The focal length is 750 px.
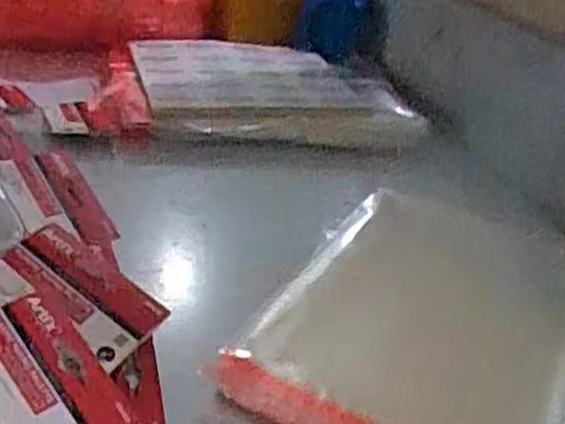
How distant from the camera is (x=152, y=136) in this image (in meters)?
0.719

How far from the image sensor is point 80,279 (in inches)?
17.92

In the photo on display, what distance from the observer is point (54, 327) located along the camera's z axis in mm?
421

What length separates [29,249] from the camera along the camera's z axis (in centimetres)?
45.9

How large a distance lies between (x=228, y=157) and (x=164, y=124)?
0.069m

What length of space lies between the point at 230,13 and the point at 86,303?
2.167 ft

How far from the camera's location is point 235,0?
0.989 meters

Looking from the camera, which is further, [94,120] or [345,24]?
[345,24]

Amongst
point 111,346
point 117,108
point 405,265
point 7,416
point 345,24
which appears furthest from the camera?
point 345,24

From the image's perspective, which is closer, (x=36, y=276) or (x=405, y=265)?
(x=36, y=276)

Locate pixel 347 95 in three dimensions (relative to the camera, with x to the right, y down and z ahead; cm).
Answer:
(6.8, -12.3, 79.5)

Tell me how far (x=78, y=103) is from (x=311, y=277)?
1.095 ft

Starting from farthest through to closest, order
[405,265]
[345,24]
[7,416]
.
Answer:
[345,24] > [405,265] > [7,416]

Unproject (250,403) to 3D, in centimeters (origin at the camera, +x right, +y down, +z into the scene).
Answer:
(-2.0, 11.6, 45.6)

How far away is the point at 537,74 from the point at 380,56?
0.873 feet

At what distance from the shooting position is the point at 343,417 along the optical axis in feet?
1.497

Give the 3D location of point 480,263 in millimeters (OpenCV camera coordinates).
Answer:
(166, 43, 638)

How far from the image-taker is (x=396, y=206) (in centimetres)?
67.0

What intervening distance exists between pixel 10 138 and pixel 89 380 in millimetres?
305

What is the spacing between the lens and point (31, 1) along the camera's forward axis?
82.8 centimetres

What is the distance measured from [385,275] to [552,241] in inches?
6.65

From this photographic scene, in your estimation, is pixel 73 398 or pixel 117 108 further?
pixel 117 108

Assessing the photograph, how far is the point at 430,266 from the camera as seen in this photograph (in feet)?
2.037
